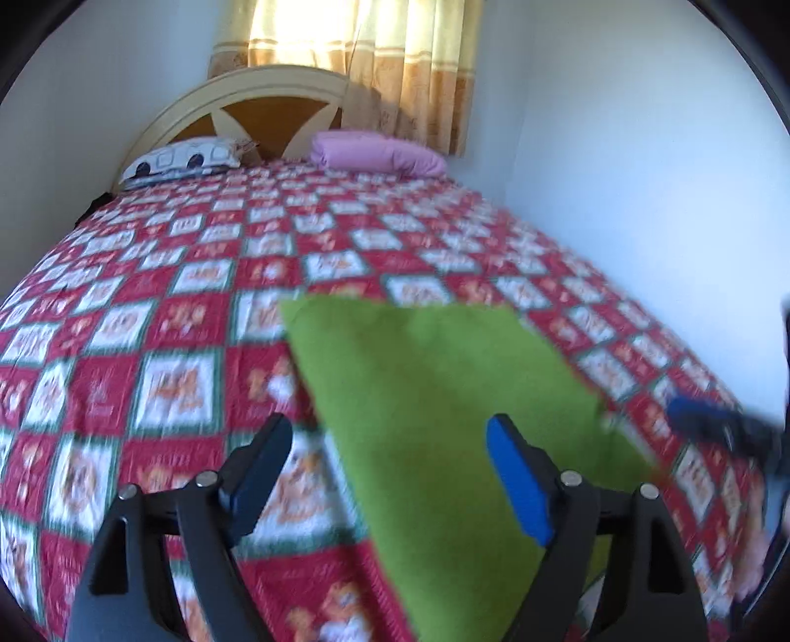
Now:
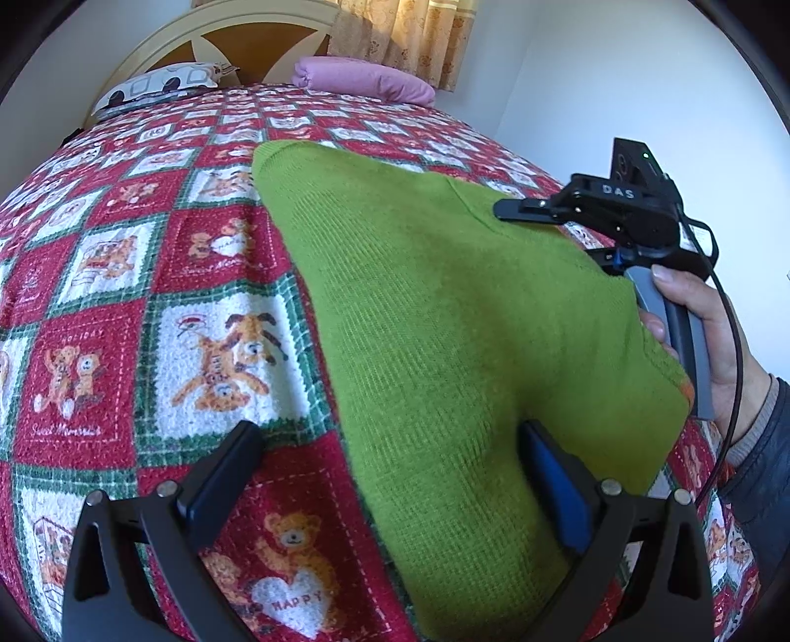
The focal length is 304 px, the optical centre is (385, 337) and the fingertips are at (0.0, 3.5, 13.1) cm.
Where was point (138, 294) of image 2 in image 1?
[215, 432]
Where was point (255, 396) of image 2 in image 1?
[317, 514]
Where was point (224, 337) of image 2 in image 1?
[292, 470]
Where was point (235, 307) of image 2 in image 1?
[297, 447]
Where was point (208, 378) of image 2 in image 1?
[284, 501]
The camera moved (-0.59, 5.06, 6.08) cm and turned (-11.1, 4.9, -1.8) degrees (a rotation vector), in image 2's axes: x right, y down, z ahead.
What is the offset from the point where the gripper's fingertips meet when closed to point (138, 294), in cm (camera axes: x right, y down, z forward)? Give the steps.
Same point in image 1: (215, 432)
Lens distortion: too large to triangulate
Estimated depth ≈ 12.3 cm
Right of the camera ≈ -13.4 cm
Down from the camera ≈ -2.3 cm
From the fingertips = (right, down, depth) - fingertips = (-13.4, -2.3, 12.3) - (0.0, 3.5, 13.1) = (-13.4, -5.8, -0.8) cm
Between the fingers? no
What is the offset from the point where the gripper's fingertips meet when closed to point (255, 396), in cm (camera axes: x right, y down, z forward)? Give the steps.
Same point in image 1: (317, 514)
Lens distortion: too large to triangulate
Estimated depth ≈ 11.2 cm
Right of the camera ≈ -5.2 cm
Down from the camera ≈ 2.4 cm
From the fingertips = (right, down, depth) - fingertips = (-5.2, 2.4, 11.2) - (0.0, 3.5, 13.1) = (-5.2, -1.1, -1.9) cm
Between the fingers? no
